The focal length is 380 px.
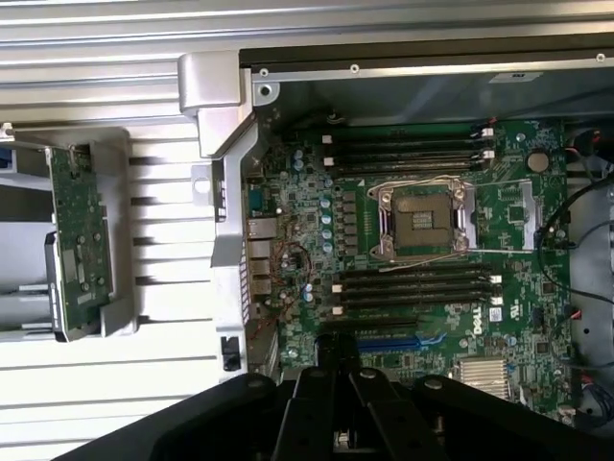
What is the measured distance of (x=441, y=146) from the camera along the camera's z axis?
13.98 inches

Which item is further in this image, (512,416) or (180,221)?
(180,221)

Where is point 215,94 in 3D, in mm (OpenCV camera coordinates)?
(-50, -77, 208)

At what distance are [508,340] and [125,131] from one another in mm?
427

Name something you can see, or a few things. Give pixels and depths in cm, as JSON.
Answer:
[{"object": "processor socket", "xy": [422, 216], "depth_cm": 35.8}]

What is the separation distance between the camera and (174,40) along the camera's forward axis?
1.207ft

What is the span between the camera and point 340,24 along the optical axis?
1.195 ft

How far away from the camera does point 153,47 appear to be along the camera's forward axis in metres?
0.369

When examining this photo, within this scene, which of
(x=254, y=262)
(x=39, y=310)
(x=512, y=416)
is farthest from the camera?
(x=39, y=310)

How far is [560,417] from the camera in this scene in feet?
1.199

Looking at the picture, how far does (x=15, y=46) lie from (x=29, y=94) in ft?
0.160

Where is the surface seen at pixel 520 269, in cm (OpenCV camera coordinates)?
(20.6, 3.3, 36.0)

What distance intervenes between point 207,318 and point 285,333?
0.081 meters

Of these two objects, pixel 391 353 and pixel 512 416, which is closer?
pixel 512 416

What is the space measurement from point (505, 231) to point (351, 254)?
0.150m

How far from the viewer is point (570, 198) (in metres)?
0.336

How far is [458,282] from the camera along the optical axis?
35.8cm

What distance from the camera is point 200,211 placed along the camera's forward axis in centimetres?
37.5
